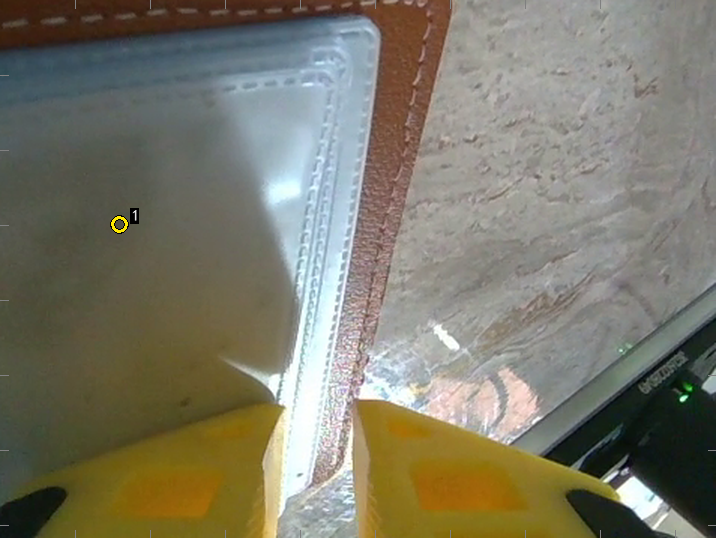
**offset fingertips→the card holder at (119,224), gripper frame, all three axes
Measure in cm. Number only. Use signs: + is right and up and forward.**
[-2.1, +4.3, -1.3]

